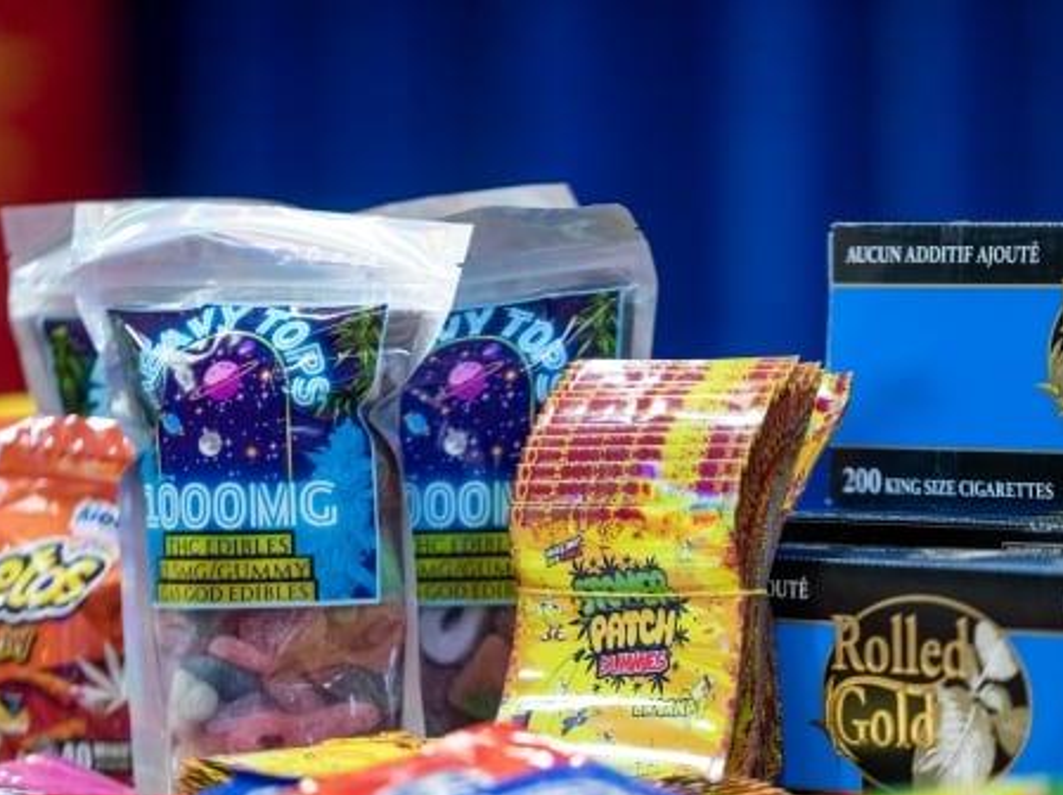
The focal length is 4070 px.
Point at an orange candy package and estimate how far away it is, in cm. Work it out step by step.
Position in the image: (17, 592)
Edge pixels: (17, 753), (27, 417)
Size in the image = sqrt((27 - 17)^2 + (753 - 417)^2) = 336 px
Real size: about 10.9 cm
Depth = focal length * real size / size in the image = 4070 * 10.9 / 336 = 132.0 cm
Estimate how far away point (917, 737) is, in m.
1.125
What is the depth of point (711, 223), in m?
1.628
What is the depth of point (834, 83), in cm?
158.8
